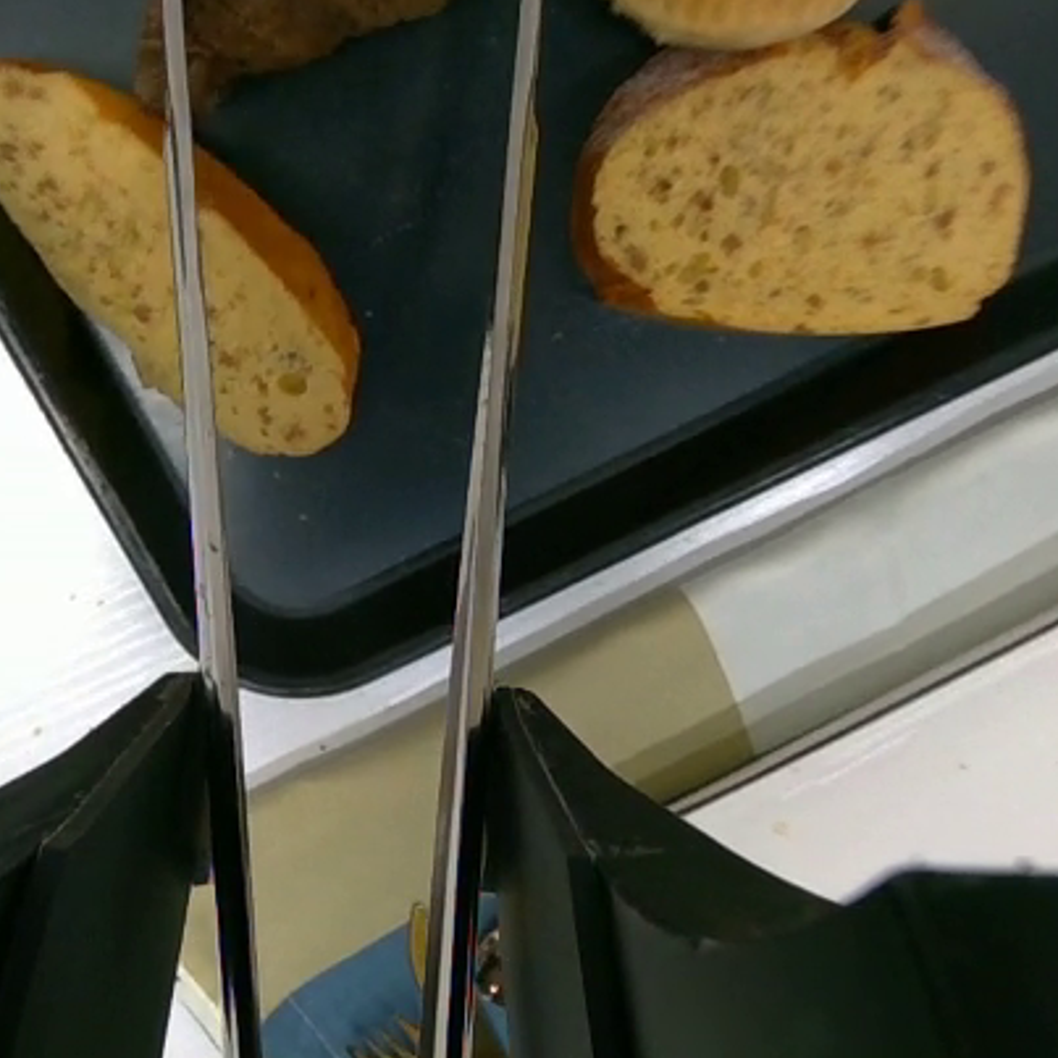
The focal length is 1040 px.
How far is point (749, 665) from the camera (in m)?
0.293
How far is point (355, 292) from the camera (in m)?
0.262
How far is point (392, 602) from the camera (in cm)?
28.2
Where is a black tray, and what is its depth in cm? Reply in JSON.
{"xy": [649, 426], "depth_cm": 28.0}
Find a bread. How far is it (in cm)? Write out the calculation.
Position in the image: (830, 182)
Edges: (574, 232), (1023, 145)
Size in pixels = √((1023 - 574)² + (232 - 145)²) = 457 px
Physical size ≈ 11.0 cm
Depth = focal length · physical size / size in pixels = 1040 · 11.0 / 457 = 25.0 cm
